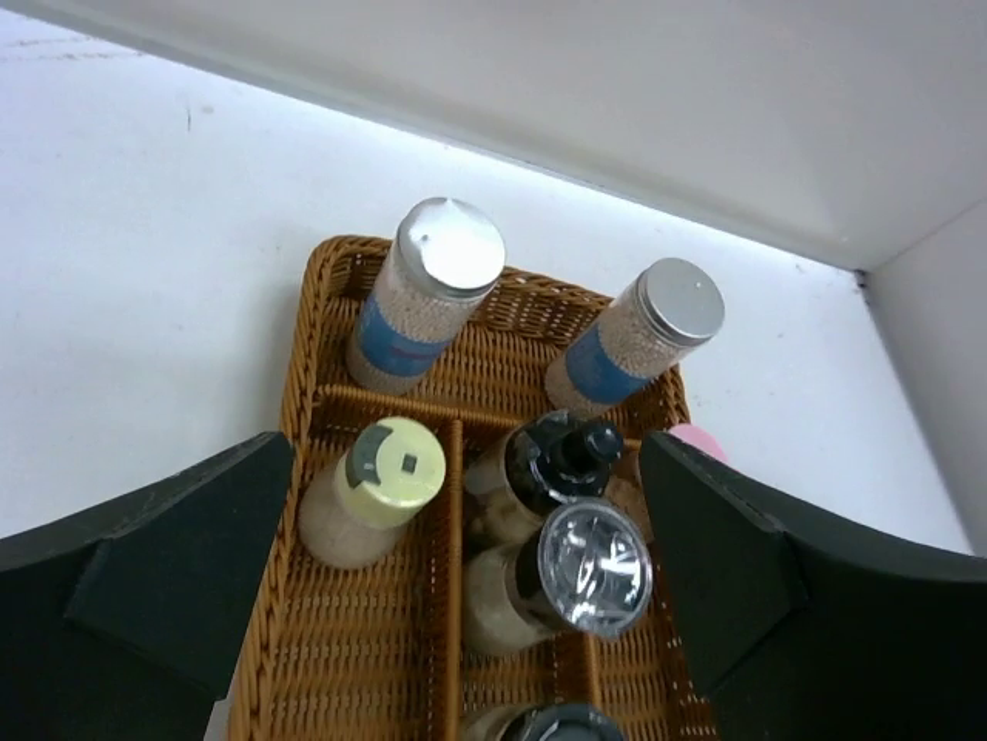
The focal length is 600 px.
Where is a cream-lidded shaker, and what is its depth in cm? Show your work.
Location: (358, 508)
Edges: (338, 460), (405, 527)
Size in the image = √((405 − 338)² + (527 − 460)²) = 95 px
Physical size ≈ 4.7 cm
Depth = focal length × physical size ÷ size in the image = 600 × 4.7 ÷ 95 = 29.7 cm
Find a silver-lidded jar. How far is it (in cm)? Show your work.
Location: (448, 255)
Edges: (377, 276), (466, 320)
Size in the image = √((466 − 377)² + (320 − 276)²) = 99 px
Physical size ≈ 5.5 cm
Depth = focal length × physical size ÷ size in the image = 600 × 5.5 ÷ 99 = 33.3 cm
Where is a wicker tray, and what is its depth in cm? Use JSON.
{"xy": [350, 655], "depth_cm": 34.3}
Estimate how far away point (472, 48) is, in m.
0.54
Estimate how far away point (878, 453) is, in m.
0.64
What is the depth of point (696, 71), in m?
0.56
